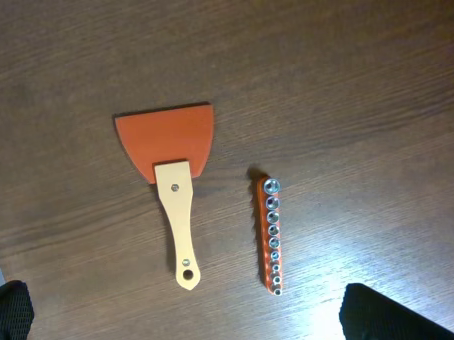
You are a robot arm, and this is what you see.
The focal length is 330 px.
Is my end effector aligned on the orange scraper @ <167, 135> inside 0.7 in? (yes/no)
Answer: No.
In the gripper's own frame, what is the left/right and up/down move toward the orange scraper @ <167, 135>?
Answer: 0.7 in to the left / 0.9 in down.
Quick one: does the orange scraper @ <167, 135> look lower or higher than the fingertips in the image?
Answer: Higher.
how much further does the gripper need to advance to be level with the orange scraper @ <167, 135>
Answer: 9.5 in.
